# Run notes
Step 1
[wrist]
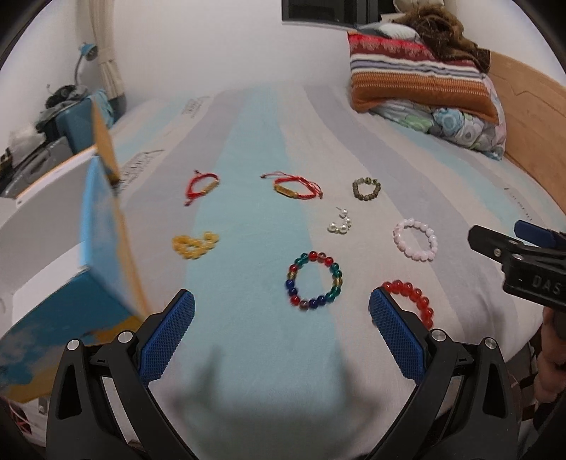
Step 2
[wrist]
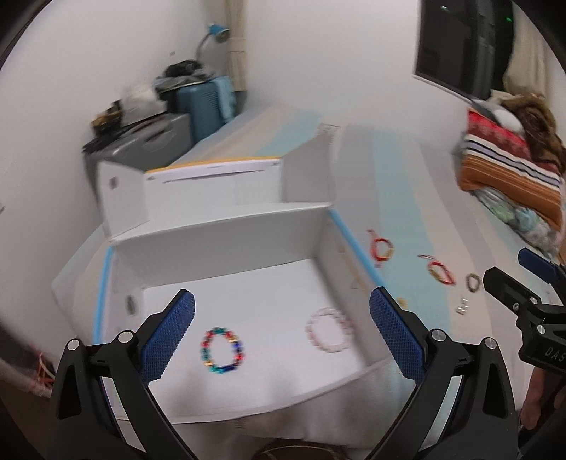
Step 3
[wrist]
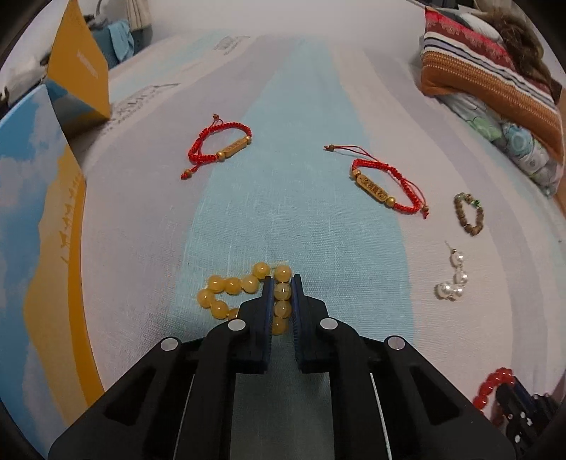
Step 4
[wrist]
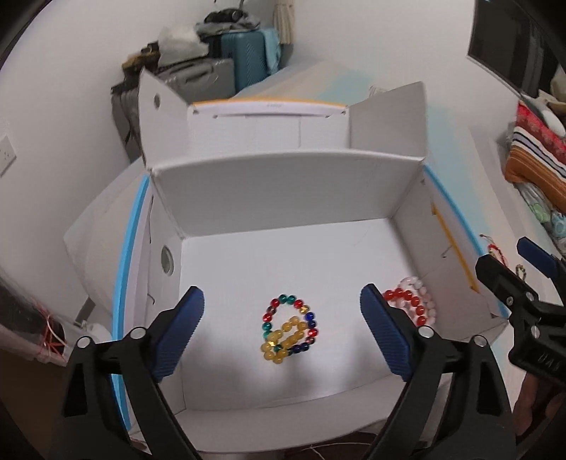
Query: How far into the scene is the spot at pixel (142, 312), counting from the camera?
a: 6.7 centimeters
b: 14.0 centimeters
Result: b
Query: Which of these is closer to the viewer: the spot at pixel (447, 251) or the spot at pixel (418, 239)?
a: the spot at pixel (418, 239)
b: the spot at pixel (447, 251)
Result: b
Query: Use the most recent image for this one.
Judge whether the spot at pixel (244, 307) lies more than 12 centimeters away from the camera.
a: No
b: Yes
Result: b
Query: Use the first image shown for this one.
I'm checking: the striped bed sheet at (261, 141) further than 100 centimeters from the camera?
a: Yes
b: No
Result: b
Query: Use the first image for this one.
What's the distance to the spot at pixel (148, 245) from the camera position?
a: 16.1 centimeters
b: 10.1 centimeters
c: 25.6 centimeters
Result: c
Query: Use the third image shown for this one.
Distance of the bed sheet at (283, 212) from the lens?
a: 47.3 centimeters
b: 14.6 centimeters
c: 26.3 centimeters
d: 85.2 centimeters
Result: b
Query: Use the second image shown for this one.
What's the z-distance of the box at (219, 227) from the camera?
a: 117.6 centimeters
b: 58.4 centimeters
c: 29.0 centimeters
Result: c
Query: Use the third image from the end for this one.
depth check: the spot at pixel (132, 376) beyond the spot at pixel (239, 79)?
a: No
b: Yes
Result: a
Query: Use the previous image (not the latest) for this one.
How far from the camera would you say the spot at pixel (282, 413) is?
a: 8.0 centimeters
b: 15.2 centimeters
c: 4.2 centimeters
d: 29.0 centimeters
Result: a
